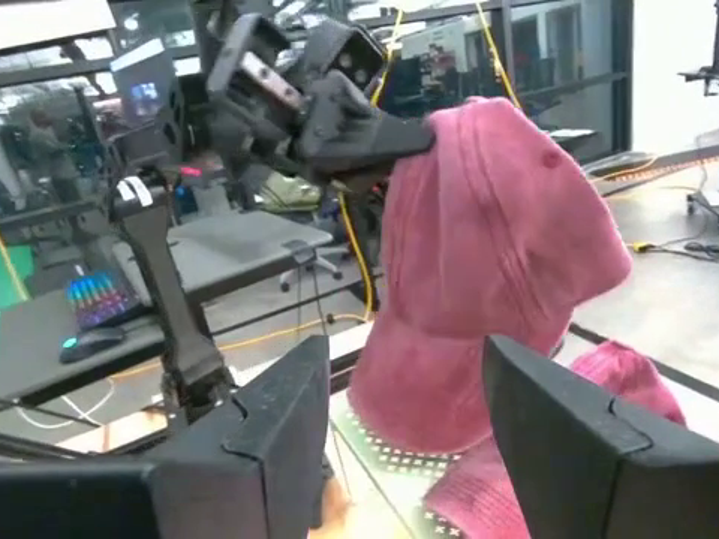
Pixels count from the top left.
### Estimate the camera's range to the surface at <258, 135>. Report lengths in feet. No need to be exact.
1

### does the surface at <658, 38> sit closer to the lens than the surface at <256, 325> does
No

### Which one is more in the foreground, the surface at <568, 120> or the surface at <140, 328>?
surface at <140, 328>

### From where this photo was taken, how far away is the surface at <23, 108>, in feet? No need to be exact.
11

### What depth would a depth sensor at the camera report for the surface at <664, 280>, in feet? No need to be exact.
9

